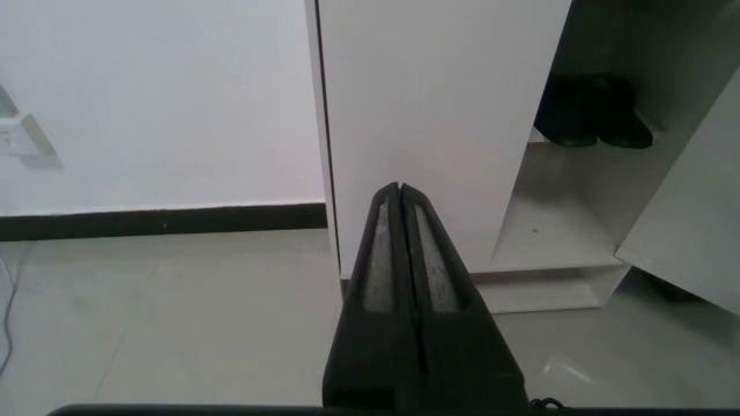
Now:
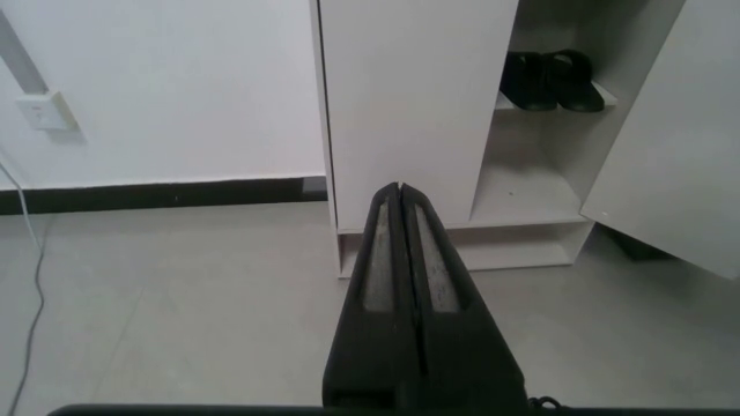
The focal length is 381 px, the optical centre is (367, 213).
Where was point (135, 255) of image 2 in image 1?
[117, 292]
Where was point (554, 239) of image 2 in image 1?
[581, 279]
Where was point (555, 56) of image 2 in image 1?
[593, 78]
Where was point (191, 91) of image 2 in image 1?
[177, 113]
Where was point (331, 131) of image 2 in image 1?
[333, 174]
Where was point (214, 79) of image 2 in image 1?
[203, 100]
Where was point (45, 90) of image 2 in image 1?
[14, 113]
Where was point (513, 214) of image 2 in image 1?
[539, 256]
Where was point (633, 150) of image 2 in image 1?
[686, 193]
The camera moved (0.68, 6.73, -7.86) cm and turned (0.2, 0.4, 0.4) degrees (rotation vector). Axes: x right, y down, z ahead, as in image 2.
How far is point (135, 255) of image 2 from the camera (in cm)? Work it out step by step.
Match in image 1: (117, 292)
Lens distortion: small
With the camera's turn undone = (117, 292) rotated by (-0.2, -0.4, -0.4) degrees = (114, 296)
Parallax in y = 296 - 255 = 41 px
Pixels from centre = 296 - 213 = 83 px
Depth = (focal length * move down - pixels from centre * move ahead) / parallax = (381 * 6.73 - 83 * (-7.86)) / 41 = (2564.13 - (-652.38)) / 41 = 3216.51 / 41 = 78.5 cm
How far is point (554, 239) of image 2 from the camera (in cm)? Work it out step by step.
Match in image 1: (581, 279)
Lens distortion: small
With the camera's turn undone = (581, 279) rotated by (-0.2, -0.4, -0.4) degrees = (578, 279)
Parallax in y = 279 - 239 = 40 px
Pixels from centre = 279 - 213 = 66 px
Depth = (focal length * move down - pixels from centre * move ahead) / parallax = (381 * 6.73 - 66 * (-7.86)) / 40 = (2564.13 - (-518.76)) / 40 = 3082.89 / 40 = 77.1 cm
